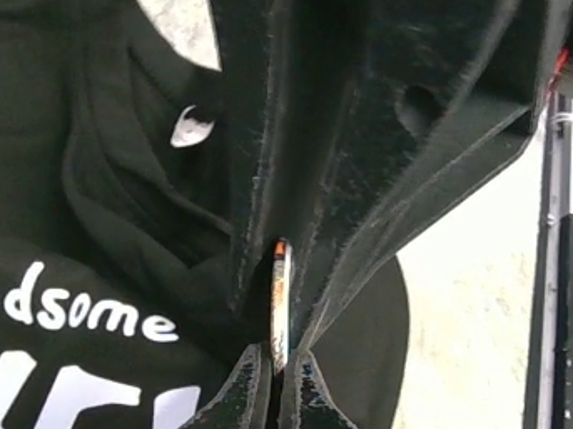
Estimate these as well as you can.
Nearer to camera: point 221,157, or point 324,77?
point 324,77
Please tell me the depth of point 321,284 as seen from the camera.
13.8 cm
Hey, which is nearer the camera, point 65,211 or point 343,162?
point 343,162
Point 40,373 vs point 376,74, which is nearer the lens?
point 376,74
